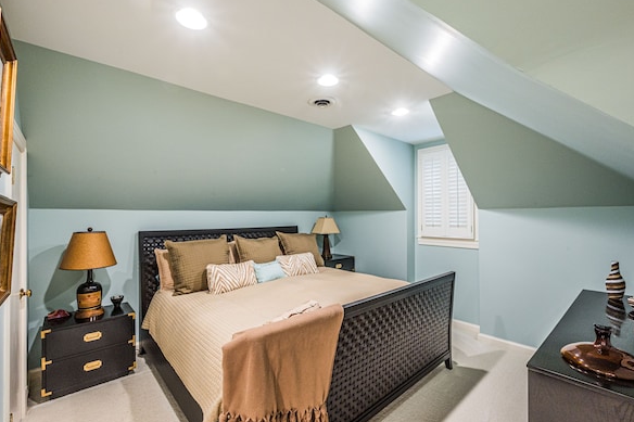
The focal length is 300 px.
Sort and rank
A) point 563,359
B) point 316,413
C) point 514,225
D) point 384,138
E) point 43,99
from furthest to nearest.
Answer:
point 384,138, point 514,225, point 43,99, point 316,413, point 563,359

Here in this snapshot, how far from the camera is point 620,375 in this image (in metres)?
1.09

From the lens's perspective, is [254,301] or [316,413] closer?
[316,413]

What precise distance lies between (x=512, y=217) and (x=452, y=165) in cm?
101

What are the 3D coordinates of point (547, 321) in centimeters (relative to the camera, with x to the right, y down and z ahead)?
(225, 108, 306)

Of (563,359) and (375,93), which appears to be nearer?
(563,359)

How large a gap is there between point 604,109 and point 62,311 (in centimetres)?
356

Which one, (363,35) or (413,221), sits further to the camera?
(413,221)

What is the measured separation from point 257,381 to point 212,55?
6.18 feet

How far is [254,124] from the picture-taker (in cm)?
299

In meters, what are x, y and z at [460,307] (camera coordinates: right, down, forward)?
(1.80, 1.21, 3.88)

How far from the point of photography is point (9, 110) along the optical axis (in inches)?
40.9

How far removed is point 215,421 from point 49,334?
1.70m

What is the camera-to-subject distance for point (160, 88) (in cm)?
230

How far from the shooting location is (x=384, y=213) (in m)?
4.40

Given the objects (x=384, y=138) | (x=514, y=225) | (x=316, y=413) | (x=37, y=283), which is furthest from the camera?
(x=384, y=138)

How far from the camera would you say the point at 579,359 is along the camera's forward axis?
3.88 feet

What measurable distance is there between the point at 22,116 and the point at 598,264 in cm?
474

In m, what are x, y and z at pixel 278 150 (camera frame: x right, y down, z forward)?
(-0.44, -0.69, 3.41)

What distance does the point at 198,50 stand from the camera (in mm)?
1842

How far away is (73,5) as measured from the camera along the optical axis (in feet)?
4.71

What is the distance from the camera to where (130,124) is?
2.40 metres

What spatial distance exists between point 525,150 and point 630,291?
56.7 inches
